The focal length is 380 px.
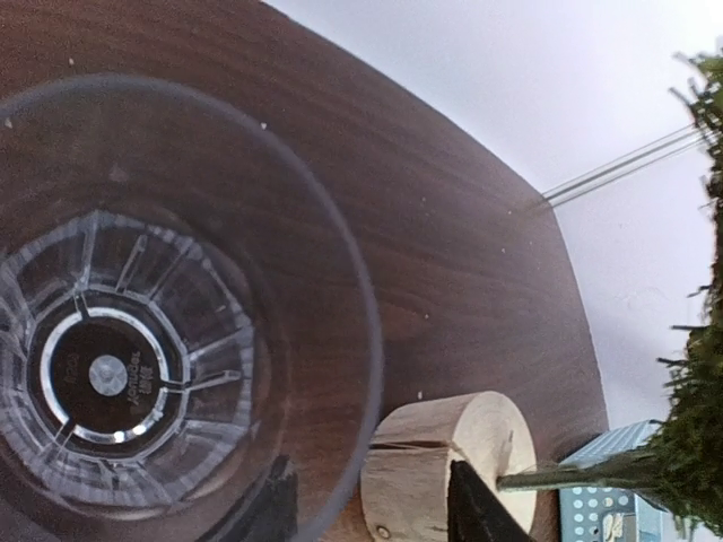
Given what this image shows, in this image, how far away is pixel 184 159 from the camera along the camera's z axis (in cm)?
15.4

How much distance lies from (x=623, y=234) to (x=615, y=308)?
0.467ft

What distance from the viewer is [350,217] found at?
225 mm

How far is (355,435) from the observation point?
0.569ft

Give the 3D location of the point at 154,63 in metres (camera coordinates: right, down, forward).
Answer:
(-0.113, -0.114, 0.154)

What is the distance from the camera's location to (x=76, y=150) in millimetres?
116

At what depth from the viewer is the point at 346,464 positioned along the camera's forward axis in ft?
0.537

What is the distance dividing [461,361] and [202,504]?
19.3 centimetres

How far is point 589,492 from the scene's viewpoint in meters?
0.280

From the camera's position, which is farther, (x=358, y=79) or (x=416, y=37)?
(x=416, y=37)

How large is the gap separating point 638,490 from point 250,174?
8.86 inches

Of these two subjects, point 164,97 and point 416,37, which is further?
point 416,37

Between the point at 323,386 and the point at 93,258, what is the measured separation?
11.3cm

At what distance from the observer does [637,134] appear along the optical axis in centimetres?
52.1

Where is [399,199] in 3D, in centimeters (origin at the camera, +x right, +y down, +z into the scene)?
(2.0, -6.0, 27.0)

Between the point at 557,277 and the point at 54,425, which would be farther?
the point at 557,277

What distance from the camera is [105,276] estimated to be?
116 millimetres
